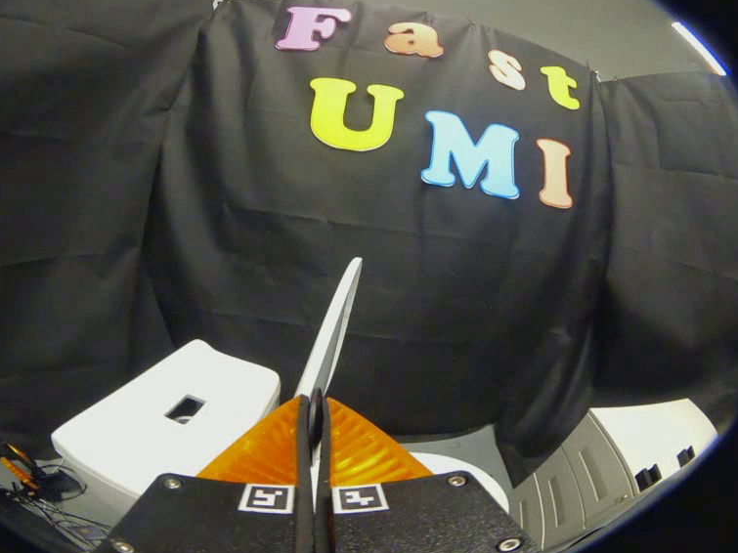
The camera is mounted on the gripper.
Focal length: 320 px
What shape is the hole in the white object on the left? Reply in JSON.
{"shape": "rectangular"}
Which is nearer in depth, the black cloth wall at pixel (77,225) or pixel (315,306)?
black cloth wall at pixel (77,225)
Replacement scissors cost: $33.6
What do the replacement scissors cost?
$33.6
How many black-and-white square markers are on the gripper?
There are two black-and-white square markers on the gripper.
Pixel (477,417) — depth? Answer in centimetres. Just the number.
124.4
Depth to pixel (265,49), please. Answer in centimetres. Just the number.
89.8
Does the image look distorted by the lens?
Yes, it has a wide-angle fisheye look, with curved lines and dark corners.
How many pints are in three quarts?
There are six pints in three quarts.
